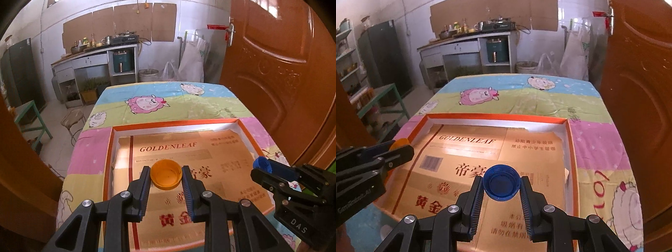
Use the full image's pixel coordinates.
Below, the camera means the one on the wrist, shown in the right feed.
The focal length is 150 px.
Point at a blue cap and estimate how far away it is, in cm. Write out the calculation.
Pixel: (501, 183)
Opposite edges: (501, 164), (501, 201)
Size in the image = 201 − 164 = 37 px
Actual size ≈ 3.0 cm
Distance = focal length × actual size ÷ size in the image = 150 × 3.0 ÷ 37 = 12.2 cm
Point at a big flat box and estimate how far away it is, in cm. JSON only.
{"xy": [570, 150], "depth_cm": 21.1}
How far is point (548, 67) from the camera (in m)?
1.059
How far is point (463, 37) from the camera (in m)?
1.247
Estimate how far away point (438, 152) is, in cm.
25.8
